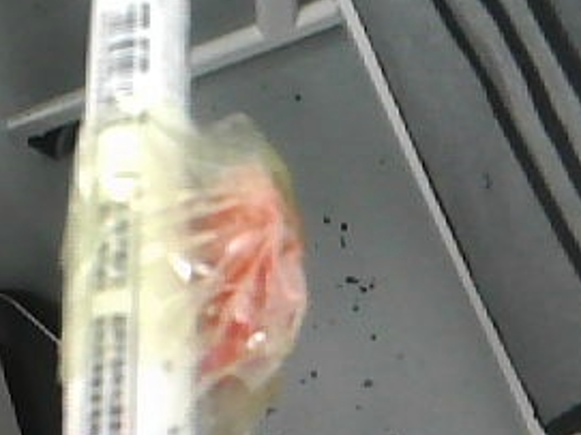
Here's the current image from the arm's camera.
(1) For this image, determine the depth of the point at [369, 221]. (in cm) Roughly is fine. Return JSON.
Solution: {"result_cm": 110}
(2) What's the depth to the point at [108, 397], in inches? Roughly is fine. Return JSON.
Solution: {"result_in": 4}
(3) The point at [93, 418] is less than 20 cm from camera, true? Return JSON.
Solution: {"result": true}
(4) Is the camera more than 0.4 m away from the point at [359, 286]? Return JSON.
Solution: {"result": true}
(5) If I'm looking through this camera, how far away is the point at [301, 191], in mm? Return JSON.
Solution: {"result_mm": 1117}
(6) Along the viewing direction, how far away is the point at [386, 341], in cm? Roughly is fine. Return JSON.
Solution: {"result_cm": 106}
